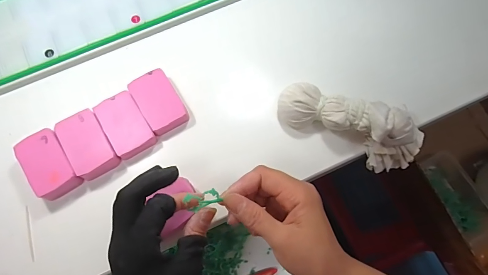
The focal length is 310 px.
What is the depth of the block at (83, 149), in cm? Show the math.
Edges: (70, 116), (102, 175)
Actual size ≈ 7.6 cm
Size in pixels = √((102 - 70)² + (175 - 116)²) = 67 px
Distance from the camera = focal length × actual size / size in pixels = 310 × 7.6 / 67 = 35.2 cm
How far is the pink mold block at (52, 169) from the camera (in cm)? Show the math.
Edges: (28, 136), (64, 195)
Actual size ≈ 7.7 cm
Size in pixels = √((64 - 28)² + (195 - 136)²) = 69 px
Distance from the camera = focal length × actual size / size in pixels = 310 × 7.7 / 69 = 34.6 cm
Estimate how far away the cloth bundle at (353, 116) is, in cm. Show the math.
Edges: (284, 88), (417, 155)
Actual size ≈ 16.6 cm
Size in pixels = √((417 - 284)² + (155 - 88)²) = 149 px
Distance from the camera = focal length × actual size / size in pixels = 310 × 16.6 / 149 = 34.5 cm
